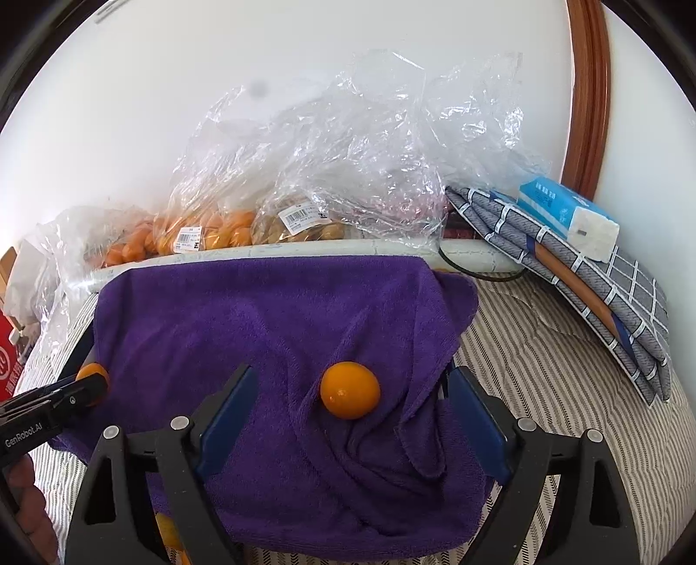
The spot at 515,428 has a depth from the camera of 6 cm.
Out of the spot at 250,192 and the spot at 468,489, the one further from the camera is the spot at 250,192.
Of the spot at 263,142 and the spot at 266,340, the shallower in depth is the spot at 266,340.
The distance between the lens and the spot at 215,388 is 17 cm.
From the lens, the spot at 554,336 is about 19 cm away.
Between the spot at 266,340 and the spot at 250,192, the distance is 22 cm.
